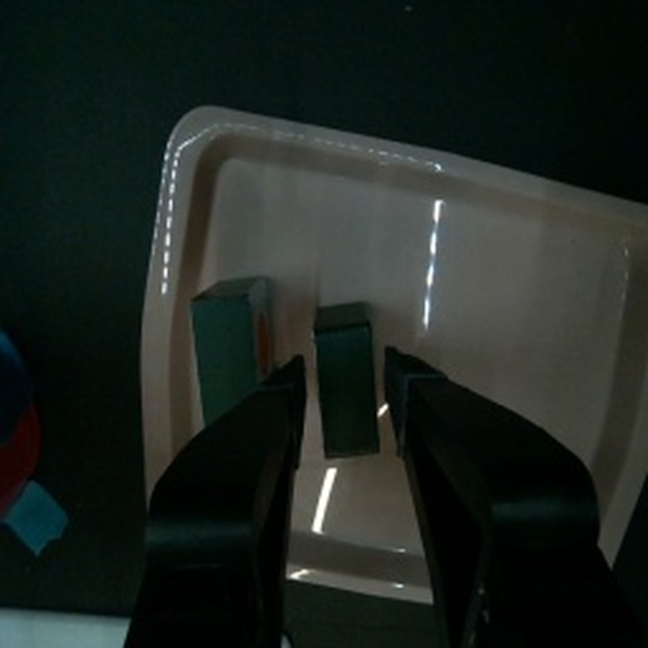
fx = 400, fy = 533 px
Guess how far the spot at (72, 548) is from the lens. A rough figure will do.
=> I'd say 20 cm.
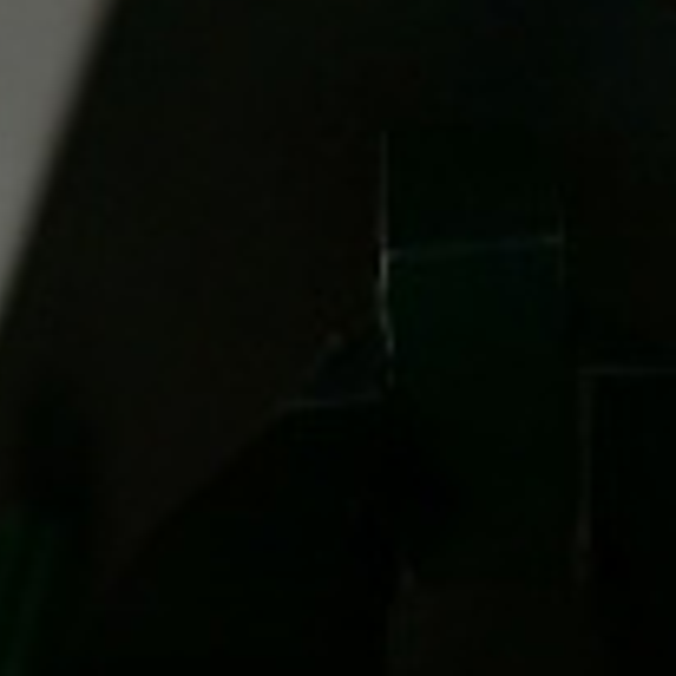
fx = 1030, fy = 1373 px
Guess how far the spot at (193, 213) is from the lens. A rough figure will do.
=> I'd say 19 cm.
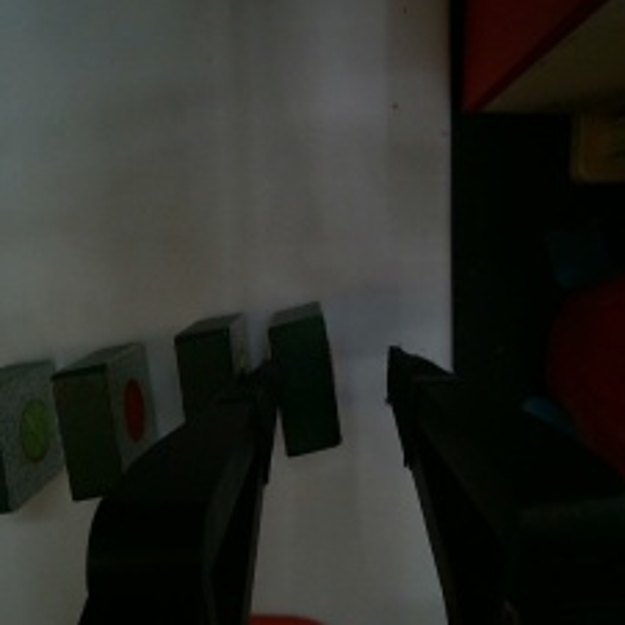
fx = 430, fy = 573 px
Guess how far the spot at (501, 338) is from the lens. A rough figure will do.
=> I'd say 18 cm.
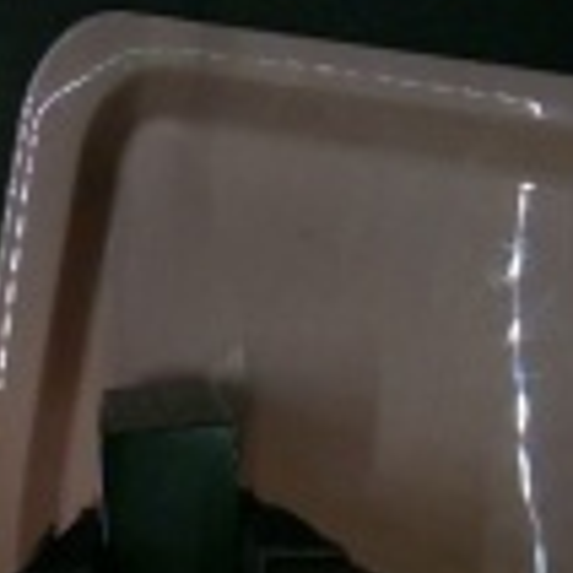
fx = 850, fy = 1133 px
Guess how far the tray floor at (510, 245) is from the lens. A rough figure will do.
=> I'd say 16 cm.
